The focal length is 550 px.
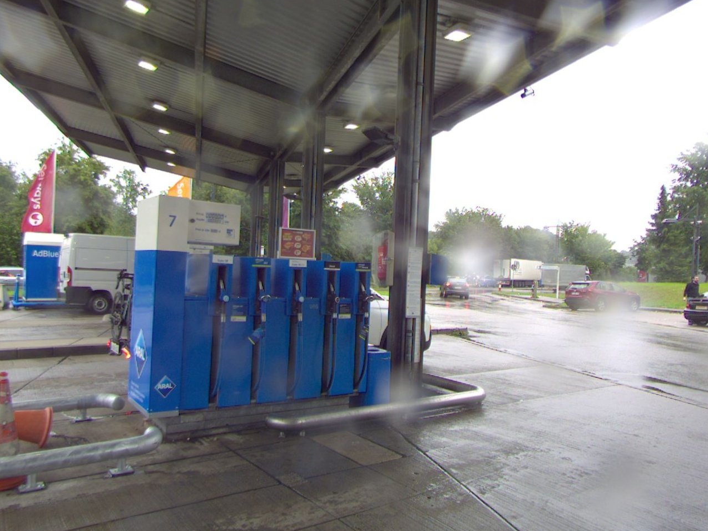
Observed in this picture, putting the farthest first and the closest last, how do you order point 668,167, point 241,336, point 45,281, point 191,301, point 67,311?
point 668,167
point 45,281
point 67,311
point 241,336
point 191,301

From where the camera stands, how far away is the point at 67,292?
16126 mm

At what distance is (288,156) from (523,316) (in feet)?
31.6

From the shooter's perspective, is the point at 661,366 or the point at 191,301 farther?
the point at 661,366

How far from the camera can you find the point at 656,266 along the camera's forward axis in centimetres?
4808

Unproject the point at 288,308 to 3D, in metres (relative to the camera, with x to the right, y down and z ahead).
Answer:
(-0.64, 0.40, 5.26)

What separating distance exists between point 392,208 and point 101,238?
13.3 metres

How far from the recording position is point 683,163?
56.1m

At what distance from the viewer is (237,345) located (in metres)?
4.94

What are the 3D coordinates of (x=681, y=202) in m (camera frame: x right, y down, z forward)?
(29.90, -5.56, 52.58)

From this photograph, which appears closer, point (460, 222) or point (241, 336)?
point (241, 336)

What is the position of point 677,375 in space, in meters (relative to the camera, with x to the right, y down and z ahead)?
(4.91, 1.61, 8.73)

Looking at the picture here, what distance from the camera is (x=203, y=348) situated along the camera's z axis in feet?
15.6

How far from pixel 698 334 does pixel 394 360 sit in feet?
63.5

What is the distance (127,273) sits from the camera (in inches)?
183

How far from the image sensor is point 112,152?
76.5 ft

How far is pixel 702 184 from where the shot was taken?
5244 centimetres

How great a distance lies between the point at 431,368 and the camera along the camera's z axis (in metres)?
8.37

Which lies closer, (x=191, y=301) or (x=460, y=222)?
(x=191, y=301)

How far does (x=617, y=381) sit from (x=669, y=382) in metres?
0.86

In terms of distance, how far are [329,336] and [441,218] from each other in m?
72.8

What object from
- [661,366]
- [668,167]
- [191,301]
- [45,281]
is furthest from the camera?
[668,167]

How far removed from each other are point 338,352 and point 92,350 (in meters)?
5.32
